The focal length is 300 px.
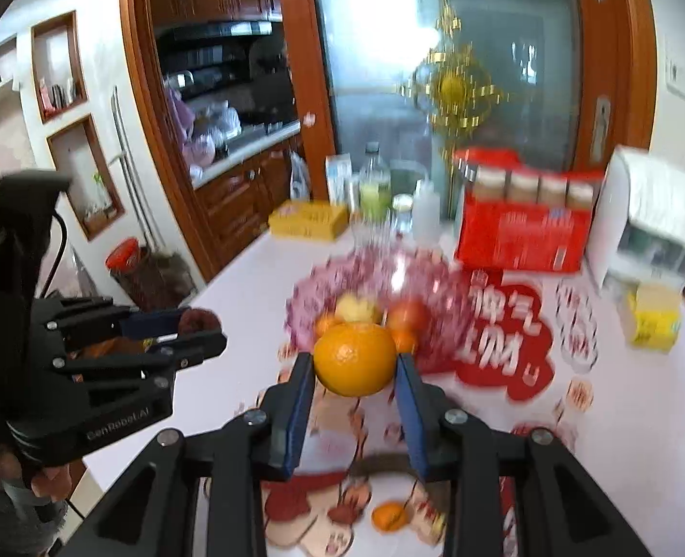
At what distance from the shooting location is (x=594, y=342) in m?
0.364

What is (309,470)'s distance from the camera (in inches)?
12.18

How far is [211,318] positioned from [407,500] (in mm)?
295

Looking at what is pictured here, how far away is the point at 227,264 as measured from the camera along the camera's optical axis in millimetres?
1533

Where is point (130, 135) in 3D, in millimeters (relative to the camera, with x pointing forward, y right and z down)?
(988, -991, -666)

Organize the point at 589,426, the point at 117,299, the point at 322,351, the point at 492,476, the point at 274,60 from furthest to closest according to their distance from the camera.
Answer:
1. the point at 274,60
2. the point at 117,299
3. the point at 589,426
4. the point at 322,351
5. the point at 492,476

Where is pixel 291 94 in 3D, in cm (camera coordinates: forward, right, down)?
(179.5, -37.6, -130.9)

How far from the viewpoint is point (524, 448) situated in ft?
0.200

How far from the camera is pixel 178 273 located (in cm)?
146.4

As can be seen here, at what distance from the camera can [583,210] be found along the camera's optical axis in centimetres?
40.7

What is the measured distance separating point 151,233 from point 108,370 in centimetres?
156.9

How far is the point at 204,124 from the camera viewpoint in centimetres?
141.9

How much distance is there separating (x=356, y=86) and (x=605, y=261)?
2.216 feet

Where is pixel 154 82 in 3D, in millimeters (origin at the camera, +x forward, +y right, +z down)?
(820, -777, -799)

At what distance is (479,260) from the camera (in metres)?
0.532

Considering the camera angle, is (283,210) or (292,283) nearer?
(292,283)

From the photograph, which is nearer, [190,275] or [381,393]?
[381,393]

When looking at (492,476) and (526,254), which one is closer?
(492,476)

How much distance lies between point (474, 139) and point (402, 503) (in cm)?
69.3

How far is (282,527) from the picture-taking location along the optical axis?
251 mm

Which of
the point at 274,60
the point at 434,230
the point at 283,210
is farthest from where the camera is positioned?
the point at 274,60

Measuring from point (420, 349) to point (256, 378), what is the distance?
0.252m

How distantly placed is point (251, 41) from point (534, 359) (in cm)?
260.9
